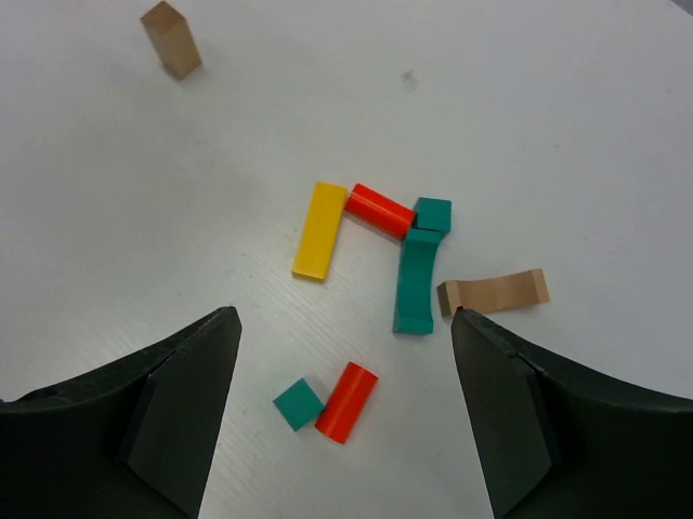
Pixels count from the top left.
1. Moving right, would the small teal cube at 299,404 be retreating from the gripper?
no
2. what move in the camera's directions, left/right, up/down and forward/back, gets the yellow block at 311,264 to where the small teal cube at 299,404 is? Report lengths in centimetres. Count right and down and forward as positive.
-0.5, 9.1, -3.6
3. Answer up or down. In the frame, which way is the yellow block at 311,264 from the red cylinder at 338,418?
up
